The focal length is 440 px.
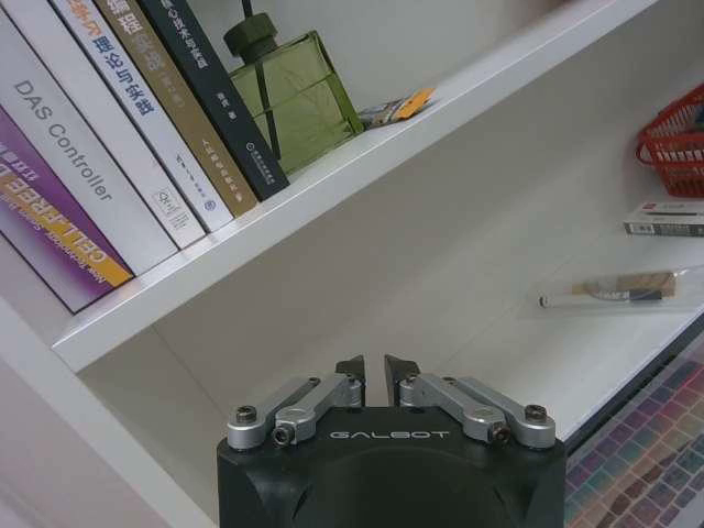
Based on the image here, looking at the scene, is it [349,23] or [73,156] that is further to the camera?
[349,23]

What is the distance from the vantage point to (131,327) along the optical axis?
0.221 metres

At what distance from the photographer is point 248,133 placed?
28.2cm

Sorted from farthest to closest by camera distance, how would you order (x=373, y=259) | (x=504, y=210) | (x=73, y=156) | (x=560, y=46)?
(x=504, y=210)
(x=373, y=259)
(x=560, y=46)
(x=73, y=156)

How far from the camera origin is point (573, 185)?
59.1 centimetres

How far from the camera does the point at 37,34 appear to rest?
24.1 cm

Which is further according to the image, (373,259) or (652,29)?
(652,29)

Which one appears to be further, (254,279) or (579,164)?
(579,164)

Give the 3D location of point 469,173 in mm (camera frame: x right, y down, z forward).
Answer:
(146, -118, 532)

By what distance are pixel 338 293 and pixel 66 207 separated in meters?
0.294

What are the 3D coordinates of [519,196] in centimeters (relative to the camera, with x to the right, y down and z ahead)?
(22.1, -9.5, 56.4)

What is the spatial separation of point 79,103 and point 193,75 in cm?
6.7

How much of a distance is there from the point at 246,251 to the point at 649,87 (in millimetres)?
654

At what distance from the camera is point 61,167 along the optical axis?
0.842 ft

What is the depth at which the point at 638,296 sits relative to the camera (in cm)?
46.2

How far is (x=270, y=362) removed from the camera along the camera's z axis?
1.609ft

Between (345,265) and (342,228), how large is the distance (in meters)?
0.043

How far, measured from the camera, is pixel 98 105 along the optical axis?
0.255 m

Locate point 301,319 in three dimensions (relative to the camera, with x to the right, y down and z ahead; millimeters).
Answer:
(-55, 57, 492)

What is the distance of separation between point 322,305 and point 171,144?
270 mm

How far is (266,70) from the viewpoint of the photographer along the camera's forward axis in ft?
1.081

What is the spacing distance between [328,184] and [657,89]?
2.026ft

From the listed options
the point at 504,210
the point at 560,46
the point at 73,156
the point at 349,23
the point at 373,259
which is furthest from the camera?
the point at 504,210
